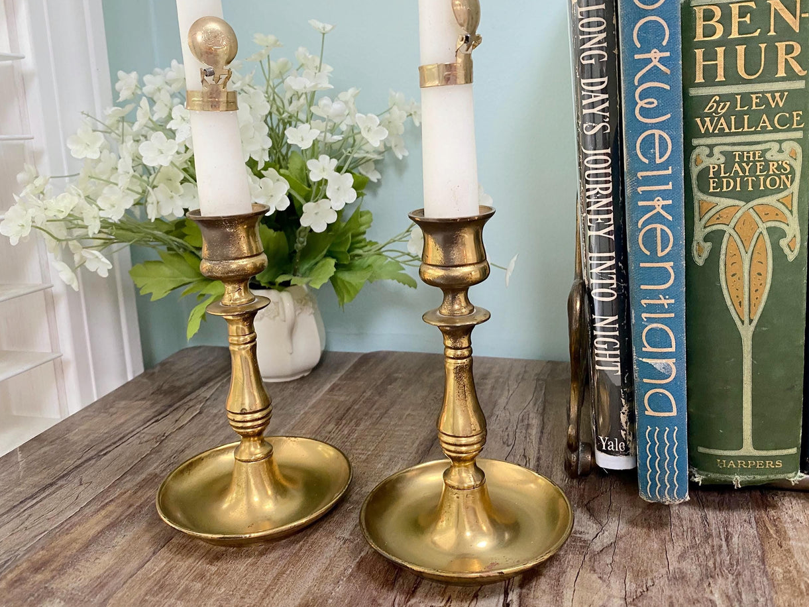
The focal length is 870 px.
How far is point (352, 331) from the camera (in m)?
0.571
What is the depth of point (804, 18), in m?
0.329
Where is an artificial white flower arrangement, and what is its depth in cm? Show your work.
Position in the image: (279, 164)
Opposite edges: (9, 210), (405, 152)
Apparent size = sqrt((405 - 9)^2 + (210 - 152)^2) = 400 px
Physical size: about 22.2 cm
Depth = focal length * physical size / apparent size = 870 * 22.2 / 400 = 48.3 cm
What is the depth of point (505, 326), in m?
0.538
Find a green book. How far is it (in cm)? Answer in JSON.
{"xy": [747, 221], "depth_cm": 34.3}
